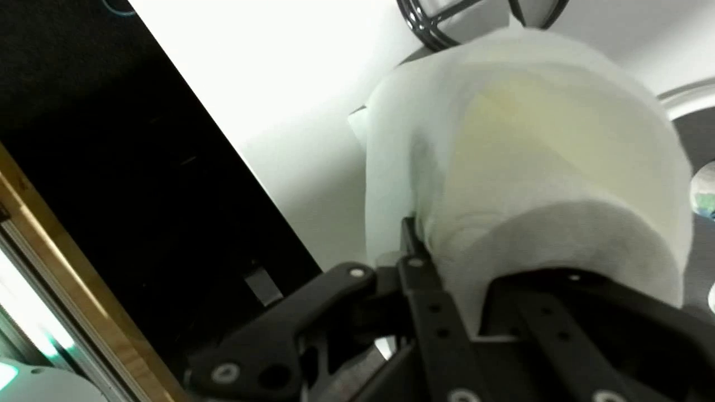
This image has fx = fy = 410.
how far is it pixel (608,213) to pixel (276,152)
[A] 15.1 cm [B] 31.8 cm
[B] 31.8 cm

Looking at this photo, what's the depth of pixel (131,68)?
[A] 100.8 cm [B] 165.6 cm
[A] 100.8 cm

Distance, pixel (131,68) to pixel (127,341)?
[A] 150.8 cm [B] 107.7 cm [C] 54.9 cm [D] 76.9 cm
[D] 76.9 cm

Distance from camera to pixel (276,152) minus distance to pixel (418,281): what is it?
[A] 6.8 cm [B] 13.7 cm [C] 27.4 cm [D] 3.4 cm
[C] 27.4 cm

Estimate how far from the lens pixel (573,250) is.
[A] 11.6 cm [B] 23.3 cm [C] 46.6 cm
[A] 11.6 cm

